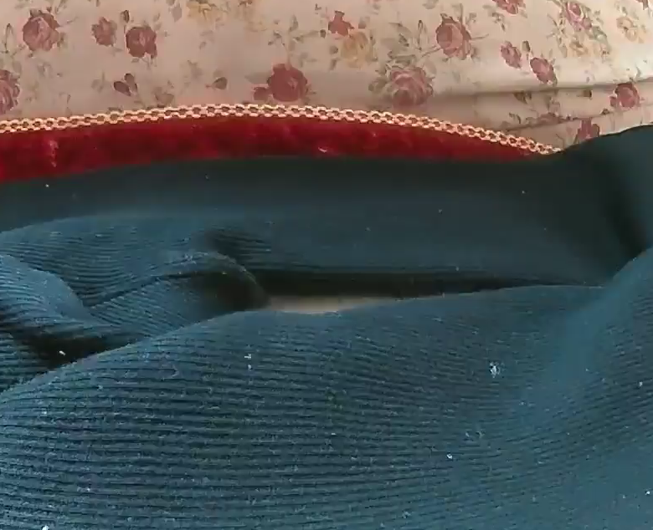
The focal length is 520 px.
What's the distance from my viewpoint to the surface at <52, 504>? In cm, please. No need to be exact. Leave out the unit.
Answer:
7
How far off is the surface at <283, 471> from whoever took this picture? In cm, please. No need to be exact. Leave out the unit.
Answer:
9
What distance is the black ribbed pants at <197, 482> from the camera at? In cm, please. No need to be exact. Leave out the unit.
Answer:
8
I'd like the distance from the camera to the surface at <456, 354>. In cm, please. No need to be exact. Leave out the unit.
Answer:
13
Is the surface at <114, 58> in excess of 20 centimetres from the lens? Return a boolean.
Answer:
true
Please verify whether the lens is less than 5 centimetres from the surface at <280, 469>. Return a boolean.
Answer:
false
